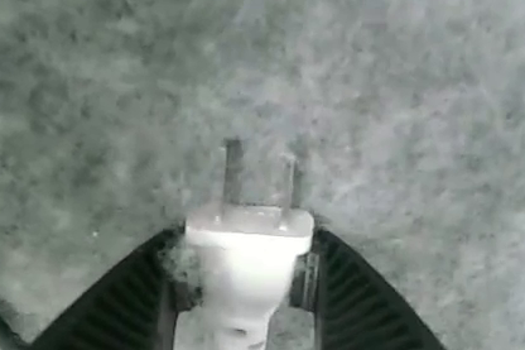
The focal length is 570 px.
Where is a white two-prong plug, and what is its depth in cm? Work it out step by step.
Pixel: (247, 245)
Opposite edges: (187, 242), (291, 283)
Size in pixels = sqrt((291 - 187)^2 + (283 - 242)^2) = 112 px
Actual size ≈ 2.3 cm
Distance = focal length * actual size / size in pixels = 570 * 2.3 / 112 = 11.7 cm
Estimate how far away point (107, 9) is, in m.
0.106
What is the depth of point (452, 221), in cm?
13.0
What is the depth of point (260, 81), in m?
0.114
